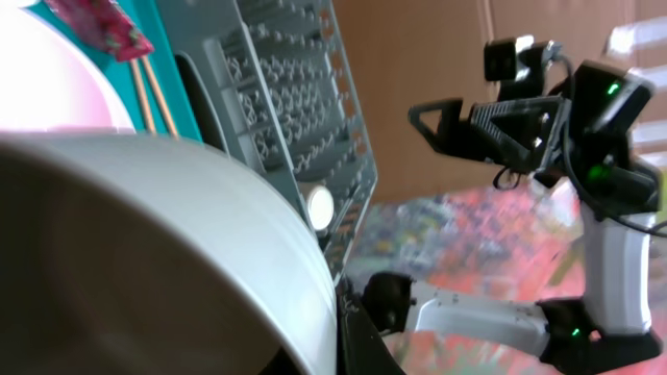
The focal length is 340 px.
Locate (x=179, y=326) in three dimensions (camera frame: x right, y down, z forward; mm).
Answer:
(-53, 48, 116)

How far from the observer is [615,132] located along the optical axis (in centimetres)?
35.7

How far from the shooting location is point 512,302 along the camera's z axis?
509 mm

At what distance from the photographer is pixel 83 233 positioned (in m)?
0.107

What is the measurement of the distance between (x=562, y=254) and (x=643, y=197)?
798mm

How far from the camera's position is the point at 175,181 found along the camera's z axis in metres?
0.066

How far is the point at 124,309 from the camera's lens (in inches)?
4.60

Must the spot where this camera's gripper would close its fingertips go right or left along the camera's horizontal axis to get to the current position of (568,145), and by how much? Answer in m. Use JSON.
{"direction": "right", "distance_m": 0.253}

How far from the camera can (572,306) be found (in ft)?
1.572

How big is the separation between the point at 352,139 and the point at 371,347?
0.792 metres

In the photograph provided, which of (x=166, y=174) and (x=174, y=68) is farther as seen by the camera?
(x=174, y=68)

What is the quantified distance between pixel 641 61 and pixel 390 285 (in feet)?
2.875

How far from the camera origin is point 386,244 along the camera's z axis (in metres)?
1.110

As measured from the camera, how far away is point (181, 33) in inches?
13.86

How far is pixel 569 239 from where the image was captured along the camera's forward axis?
3.385 feet

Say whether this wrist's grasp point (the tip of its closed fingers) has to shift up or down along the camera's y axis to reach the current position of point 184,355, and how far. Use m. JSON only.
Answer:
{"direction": "down", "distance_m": 0.026}

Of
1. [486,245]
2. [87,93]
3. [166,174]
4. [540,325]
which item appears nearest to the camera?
[166,174]

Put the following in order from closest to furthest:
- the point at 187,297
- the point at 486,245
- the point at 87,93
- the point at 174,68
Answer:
the point at 187,297
the point at 87,93
the point at 174,68
the point at 486,245

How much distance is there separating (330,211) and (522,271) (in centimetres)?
88.3

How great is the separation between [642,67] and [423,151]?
563mm

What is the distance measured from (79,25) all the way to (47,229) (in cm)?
23.9

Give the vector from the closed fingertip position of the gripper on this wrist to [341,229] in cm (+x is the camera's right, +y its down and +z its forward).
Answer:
(1.3, 3.7, 49.2)

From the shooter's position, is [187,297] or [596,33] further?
[596,33]

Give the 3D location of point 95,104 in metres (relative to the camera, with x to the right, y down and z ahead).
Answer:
(-0.184, -0.065, 0.258)

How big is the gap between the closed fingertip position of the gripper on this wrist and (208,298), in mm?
43

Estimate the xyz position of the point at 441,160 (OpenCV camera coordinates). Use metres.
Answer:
(0.311, -0.081, 0.986)

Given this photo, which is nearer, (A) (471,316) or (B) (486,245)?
(A) (471,316)
